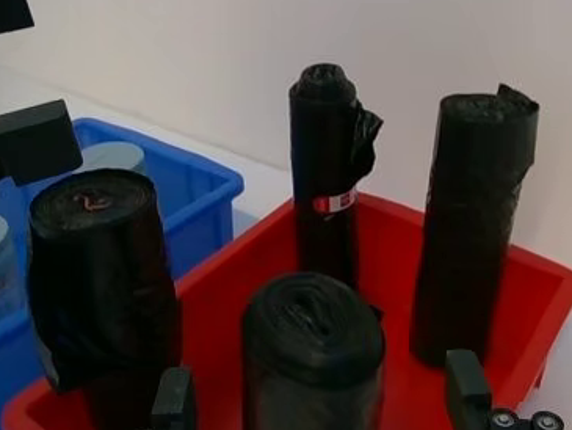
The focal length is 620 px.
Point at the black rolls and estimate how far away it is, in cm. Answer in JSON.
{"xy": [309, 388], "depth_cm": 15.9}
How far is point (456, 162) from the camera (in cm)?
30.3
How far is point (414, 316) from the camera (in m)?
0.365
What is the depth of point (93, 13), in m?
0.639
